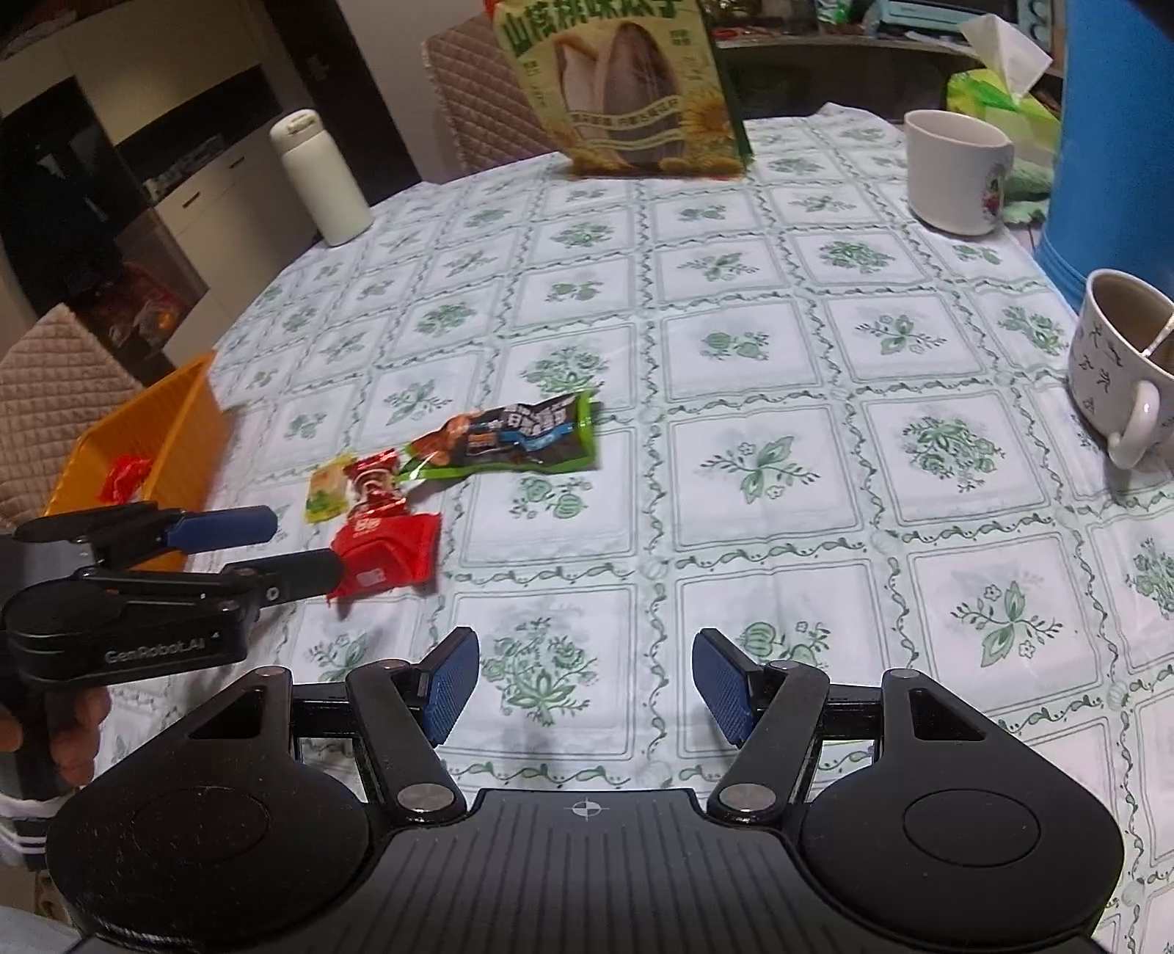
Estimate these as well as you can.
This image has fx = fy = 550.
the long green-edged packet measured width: 1.2 inches
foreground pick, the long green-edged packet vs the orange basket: The long green-edged packet
